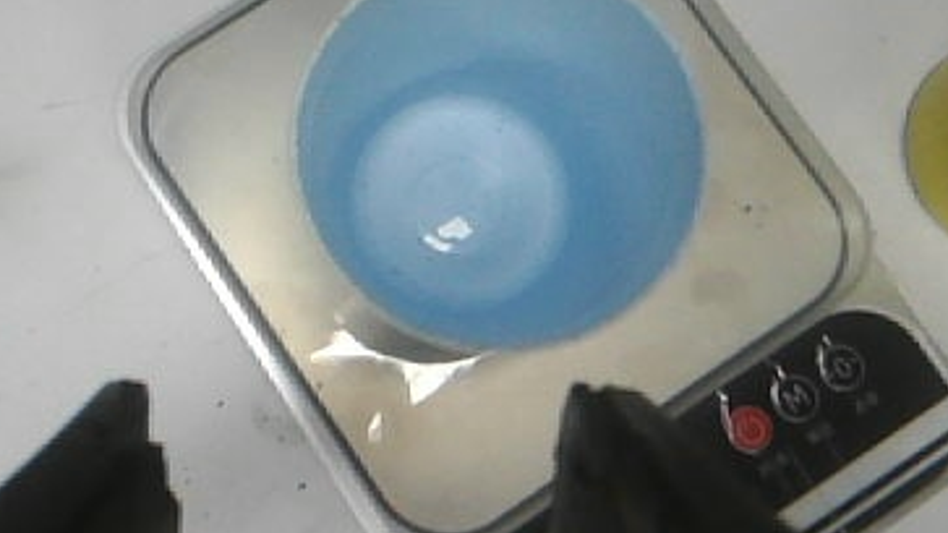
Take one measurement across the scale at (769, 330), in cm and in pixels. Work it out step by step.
Actual size ≈ 14.2 cm
Opposite edges: (307, 426), (792, 113)
Size in pixels = √((792 - 307)² + (426 - 113)²) = 577 px
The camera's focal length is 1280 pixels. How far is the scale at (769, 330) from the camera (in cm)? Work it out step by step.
Distance = focal length × actual size / size in pixels = 1280 × 14.2 / 577 = 31.5 cm
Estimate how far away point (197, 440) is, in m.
0.34
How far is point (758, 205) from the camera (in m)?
0.32
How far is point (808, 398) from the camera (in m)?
0.32
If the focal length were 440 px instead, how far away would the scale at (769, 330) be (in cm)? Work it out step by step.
Distance = focal length × actual size / size in pixels = 440 × 14.2 / 577 = 10.8 cm
